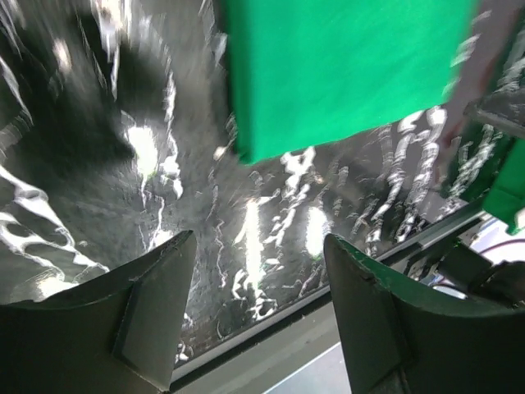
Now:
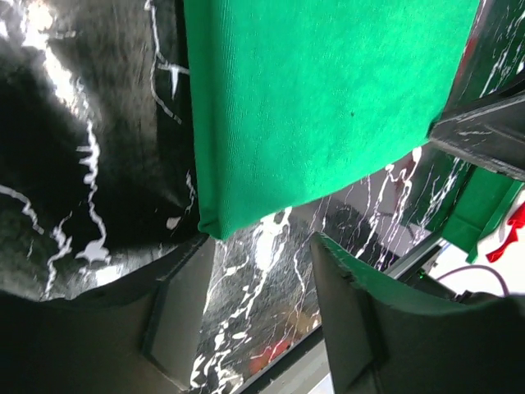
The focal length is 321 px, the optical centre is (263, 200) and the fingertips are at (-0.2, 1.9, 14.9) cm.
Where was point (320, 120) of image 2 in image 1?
[324, 74]
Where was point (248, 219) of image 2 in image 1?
[272, 151]
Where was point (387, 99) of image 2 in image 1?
[389, 60]
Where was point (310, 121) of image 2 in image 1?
[315, 75]
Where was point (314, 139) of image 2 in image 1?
[320, 89]
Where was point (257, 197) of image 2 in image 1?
[277, 134]
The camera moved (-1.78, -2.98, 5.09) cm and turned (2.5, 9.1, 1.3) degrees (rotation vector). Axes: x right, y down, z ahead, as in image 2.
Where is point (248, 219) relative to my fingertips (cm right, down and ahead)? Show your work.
In image 1: (272, 151)
Lens distortion: small
Without the rotation = (272, 151) rotated by (-2.5, -9.1, -1.3) degrees = (220, 165)
Disparity in y = 165 - 219 = -54 px
Pixels from centre = 165 - 200 = -35 px
Depth = (focal length * move down - pixels from centre * move ahead) / disparity = (321 * (-2.98) - (-35) * 5.09) / (-54) = (-956.58 - (-178.15)) / (-54) = -778.43 / (-54) = 14.4 cm
Right of the camera = (x - centre x) * depth / focal length = (248 - 263) * 14.4 / 321 = -0.7 cm
Down from the camera = (y - centre y) * depth / focal length = (219 - 200) * 14.4 / 321 = 0.9 cm
From the fingertips = (right, down, depth) - fingertips = (-0.7, 0.9, 14.4) - (-0.2, 1.9, 14.9) = (-0.5, -1.0, -0.5) cm
Would closing now pinch that exact spot? maybe
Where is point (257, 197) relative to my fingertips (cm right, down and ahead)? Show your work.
In image 1: (277, 134)
Lens distortion: small
Without the rotation = (277, 134) rotated by (-2.5, -9.1, -1.3) degrees = (225, 148)
Disparity in y = 148 - 197 = -49 px
Pixels from centre = 148 - 200 = -52 px
Depth = (focal length * move down - pixels from centre * move ahead) / disparity = (321 * (-2.98) - (-52) * 5.09) / (-49) = (-956.58 - (-264.68)) / (-49) = -691.9 / (-49) = 14.1 cm
Right of the camera = (x - centre x) * depth / focal length = (257 - 263) * 14.1 / 321 = -0.3 cm
Down from the camera = (y - centre y) * depth / focal length = (197 - 200) * 14.1 / 321 = -0.1 cm
From the fingertips = (right, down, depth) - fingertips = (-0.3, -0.1, 14.1) - (-0.2, 1.9, 14.9) = (-0.1, -2.0, -0.8) cm
Would closing now pinch that exact spot? no
